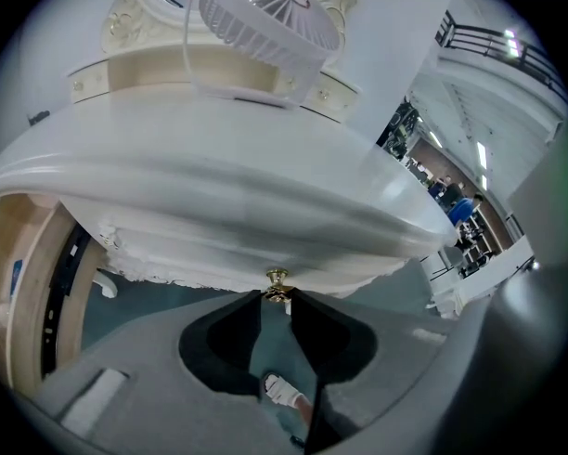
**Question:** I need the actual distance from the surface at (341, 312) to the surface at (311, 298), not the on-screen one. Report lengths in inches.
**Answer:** 0.9 in

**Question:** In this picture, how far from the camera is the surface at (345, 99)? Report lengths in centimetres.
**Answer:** 21.6 cm

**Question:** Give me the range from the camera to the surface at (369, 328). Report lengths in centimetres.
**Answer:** 4.8 cm

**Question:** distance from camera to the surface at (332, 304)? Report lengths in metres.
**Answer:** 0.075 m

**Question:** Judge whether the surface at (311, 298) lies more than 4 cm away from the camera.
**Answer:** yes

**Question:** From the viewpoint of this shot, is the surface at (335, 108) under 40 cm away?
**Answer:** yes

